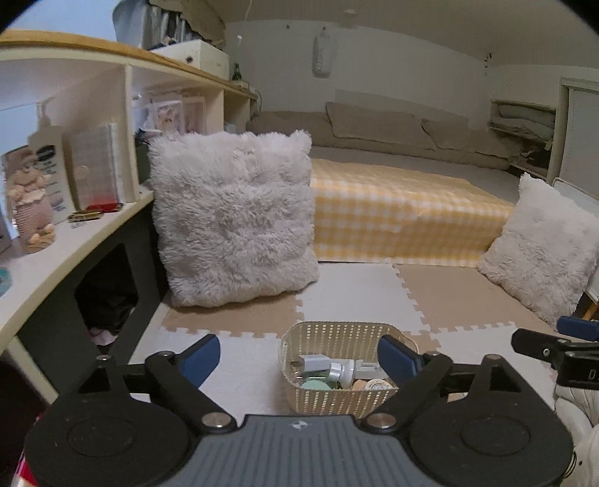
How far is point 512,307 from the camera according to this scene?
2.046ft

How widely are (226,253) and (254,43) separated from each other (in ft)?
6.22

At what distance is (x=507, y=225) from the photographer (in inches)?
26.92

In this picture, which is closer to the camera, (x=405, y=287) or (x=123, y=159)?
(x=123, y=159)

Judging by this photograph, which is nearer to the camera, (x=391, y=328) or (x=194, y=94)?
(x=391, y=328)

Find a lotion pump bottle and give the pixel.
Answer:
[46, 161]

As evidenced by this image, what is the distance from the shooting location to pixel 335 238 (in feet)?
2.46

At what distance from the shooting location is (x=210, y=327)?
549 mm

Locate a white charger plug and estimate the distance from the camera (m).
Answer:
(315, 363), 0.438 m

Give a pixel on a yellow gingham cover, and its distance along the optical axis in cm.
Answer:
[396,210], 69.0 cm

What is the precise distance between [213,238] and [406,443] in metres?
0.53

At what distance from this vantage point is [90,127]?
33.2 centimetres

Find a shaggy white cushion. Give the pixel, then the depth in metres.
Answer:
(231, 221), 0.522 metres

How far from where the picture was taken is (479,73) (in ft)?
4.96

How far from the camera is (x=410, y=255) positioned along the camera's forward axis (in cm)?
79.1

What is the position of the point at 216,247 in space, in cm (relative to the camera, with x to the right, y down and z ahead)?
(-16.1, -5.1, 53.4)

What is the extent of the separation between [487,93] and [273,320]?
2573 millimetres

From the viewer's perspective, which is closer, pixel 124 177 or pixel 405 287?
pixel 124 177

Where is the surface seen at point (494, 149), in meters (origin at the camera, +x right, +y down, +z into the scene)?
(1.536, -0.967, 1.628)

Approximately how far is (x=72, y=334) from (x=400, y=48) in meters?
2.42

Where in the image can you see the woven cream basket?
(299, 336)

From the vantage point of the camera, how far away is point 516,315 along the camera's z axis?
0.59m

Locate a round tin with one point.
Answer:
[377, 384]
